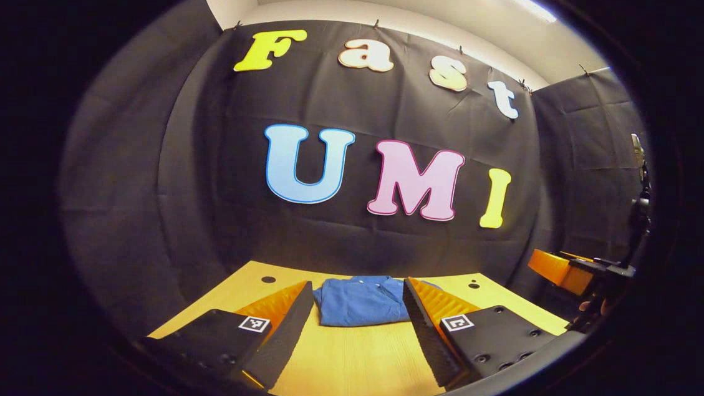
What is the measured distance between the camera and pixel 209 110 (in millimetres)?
597

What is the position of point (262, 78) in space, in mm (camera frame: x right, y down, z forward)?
(-369, -546, 611)

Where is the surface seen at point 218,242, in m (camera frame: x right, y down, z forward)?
(-0.621, 0.236, 0.755)

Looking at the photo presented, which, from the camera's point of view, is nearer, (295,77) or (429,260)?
(295,77)

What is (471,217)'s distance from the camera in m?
0.73

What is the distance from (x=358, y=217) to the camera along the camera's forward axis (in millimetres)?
742

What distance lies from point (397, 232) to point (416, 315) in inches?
26.19

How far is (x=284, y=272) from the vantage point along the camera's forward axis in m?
0.76

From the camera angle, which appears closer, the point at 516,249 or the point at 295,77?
the point at 295,77

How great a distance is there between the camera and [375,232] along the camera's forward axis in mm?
752

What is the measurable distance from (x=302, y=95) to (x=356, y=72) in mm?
237

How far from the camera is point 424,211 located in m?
0.72

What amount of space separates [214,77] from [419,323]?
1.06 metres

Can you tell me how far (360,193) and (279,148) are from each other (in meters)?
0.36

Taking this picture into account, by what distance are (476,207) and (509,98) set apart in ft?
2.42

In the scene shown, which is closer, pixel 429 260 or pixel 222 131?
pixel 222 131

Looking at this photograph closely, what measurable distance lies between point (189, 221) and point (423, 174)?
0.98 m

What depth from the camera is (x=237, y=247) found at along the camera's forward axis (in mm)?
778

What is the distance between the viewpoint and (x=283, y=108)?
2.126ft

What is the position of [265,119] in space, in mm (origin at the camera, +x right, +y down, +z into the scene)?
(-332, -337, 653)

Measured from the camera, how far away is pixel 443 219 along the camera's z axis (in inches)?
28.67
